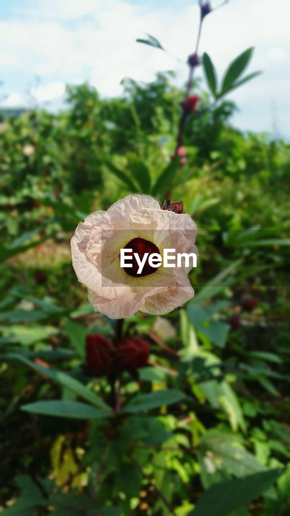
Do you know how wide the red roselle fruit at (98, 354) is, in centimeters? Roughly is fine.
2 centimeters
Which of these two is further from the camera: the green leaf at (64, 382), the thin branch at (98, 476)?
the thin branch
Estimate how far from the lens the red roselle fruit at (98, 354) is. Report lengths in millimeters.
386 millimeters
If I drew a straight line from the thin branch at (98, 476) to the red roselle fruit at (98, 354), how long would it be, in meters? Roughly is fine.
0.10 meters
